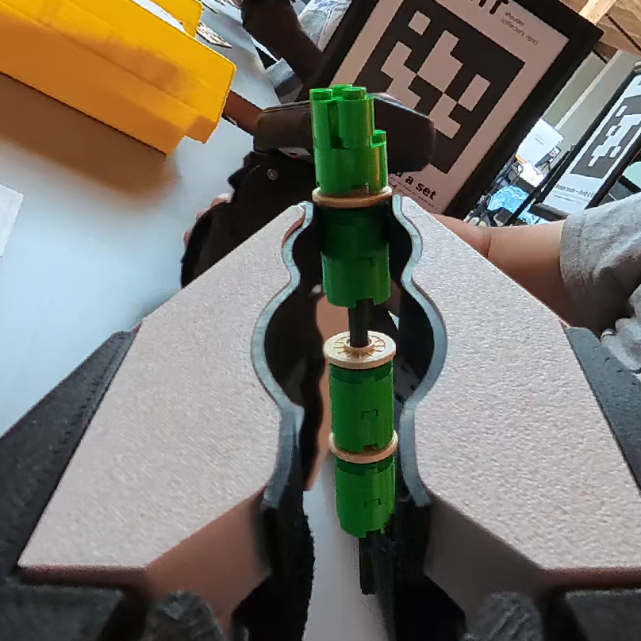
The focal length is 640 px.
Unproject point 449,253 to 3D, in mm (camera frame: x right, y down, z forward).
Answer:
(23, -13, 110)

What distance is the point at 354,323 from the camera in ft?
0.492

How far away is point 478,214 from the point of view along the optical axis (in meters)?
3.979

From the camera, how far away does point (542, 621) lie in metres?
0.065

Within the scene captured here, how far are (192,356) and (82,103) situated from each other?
1.617 feet

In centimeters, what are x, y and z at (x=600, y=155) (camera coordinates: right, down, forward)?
(44.4, -26.3, 95.3)

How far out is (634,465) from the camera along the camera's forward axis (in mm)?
74

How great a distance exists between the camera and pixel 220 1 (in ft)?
4.862

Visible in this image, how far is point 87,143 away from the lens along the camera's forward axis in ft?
1.605

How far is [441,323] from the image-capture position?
0.312 feet

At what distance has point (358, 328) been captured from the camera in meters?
0.150

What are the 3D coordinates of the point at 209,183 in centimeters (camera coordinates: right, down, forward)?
(-9.6, -12.8, 57.7)

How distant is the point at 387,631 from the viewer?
11.44 inches
